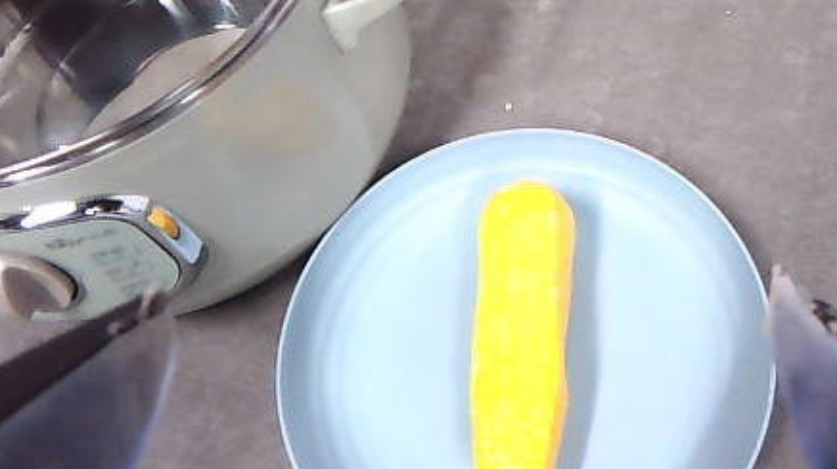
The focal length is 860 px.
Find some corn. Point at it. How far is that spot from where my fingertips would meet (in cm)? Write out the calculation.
Where the fingertips would meet: pixel (479, 312), depth ~ 13.4 cm
Corn: pixel (525, 221), depth ~ 35.9 cm
Forward = object depth - fingertip depth = 35.9 - 13.4 = 22.5 cm
Right of the fingertips ~ 1.9 cm
Down from the fingertips ~ 0.5 cm
Distance = sqrt(forward**2 + right**2 + down**2) = sqrt(22.5**2 + 1.9**2 + 0.5**2) = 22.6 cm
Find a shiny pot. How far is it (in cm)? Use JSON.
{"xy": [133, 90], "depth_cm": 46.3}
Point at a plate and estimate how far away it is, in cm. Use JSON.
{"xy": [669, 370], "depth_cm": 35.0}
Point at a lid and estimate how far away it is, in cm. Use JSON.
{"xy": [10, 58], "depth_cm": 43.2}
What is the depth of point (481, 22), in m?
0.48
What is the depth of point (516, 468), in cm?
31.3
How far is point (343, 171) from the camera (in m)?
0.38
